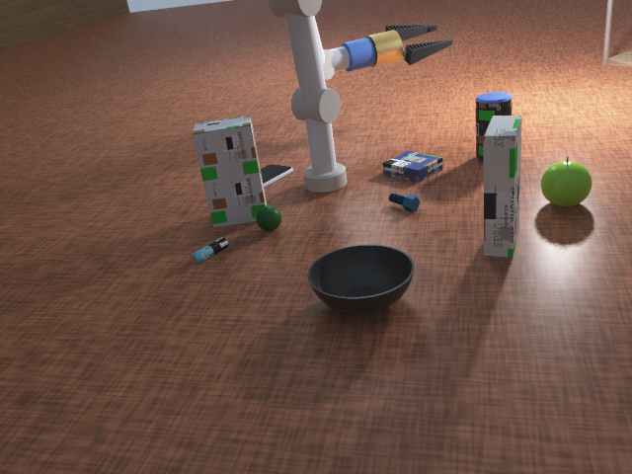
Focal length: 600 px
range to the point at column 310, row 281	75.5cm
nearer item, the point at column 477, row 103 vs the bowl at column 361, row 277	the bowl at column 361, row 277
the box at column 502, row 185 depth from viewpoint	79.4cm
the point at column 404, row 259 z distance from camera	78.8cm
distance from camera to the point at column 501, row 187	79.5cm
